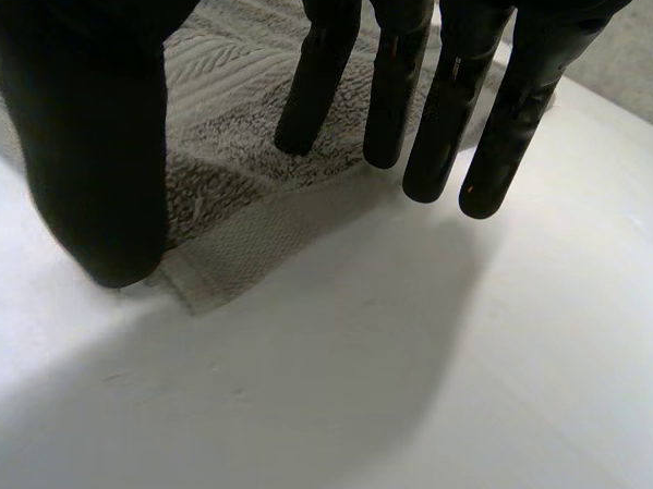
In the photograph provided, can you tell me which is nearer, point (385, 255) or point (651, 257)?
point (385, 255)

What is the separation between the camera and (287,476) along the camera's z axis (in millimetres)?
83

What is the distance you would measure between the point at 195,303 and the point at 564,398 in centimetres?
10.8

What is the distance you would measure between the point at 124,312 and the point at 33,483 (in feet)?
0.117

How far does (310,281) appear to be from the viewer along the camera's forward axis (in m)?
0.121

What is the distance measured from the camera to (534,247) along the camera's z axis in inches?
6.95

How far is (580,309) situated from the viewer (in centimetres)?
15.7

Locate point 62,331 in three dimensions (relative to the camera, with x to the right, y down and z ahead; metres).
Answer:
(-0.055, 0.018, 0.089)

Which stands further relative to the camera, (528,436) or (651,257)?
(651,257)

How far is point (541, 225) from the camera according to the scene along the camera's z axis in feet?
0.627

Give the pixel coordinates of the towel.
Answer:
[238, 102]

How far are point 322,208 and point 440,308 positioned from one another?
50mm

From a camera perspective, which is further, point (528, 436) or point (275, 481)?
point (528, 436)

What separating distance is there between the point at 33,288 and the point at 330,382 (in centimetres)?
6.9

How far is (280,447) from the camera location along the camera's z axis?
0.087 m

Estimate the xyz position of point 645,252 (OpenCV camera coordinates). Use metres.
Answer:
(0.160, 0.004, 0.212)

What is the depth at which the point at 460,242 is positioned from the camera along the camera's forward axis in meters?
0.161

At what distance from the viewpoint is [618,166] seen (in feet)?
0.998
